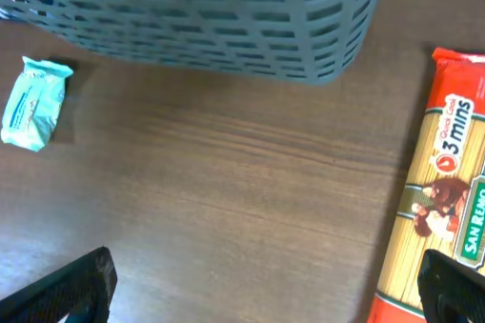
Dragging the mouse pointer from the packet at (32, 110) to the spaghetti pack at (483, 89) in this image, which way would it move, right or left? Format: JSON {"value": "right"}
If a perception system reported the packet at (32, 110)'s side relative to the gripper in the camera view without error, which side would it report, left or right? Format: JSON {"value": "left"}
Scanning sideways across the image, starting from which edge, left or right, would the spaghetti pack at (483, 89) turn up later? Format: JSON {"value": "left"}
